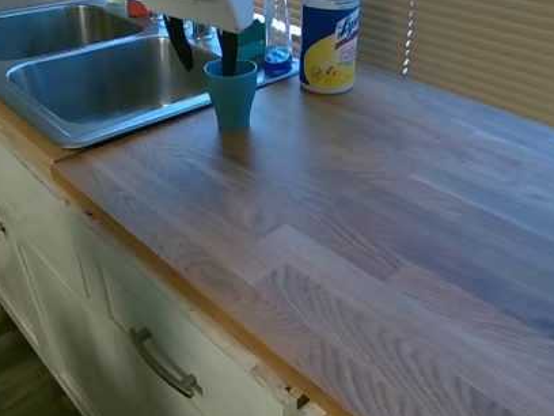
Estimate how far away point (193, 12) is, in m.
0.763
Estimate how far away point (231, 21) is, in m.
0.725
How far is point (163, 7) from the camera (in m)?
0.796
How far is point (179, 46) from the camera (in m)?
0.841
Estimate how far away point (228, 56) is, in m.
0.789
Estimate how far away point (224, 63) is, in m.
0.798
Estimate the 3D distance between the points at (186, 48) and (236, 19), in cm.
16.1
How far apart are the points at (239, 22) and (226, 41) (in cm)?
5.7
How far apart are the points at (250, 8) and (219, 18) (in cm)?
4.6
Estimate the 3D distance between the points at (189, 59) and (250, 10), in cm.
17.5
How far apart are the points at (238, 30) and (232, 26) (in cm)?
0.9
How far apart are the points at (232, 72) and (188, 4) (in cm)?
11.9
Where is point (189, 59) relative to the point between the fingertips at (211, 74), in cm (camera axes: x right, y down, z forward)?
-3.6, -2.5, 0.7
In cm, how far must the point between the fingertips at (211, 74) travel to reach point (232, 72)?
5.2
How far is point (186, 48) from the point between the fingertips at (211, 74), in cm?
5.5
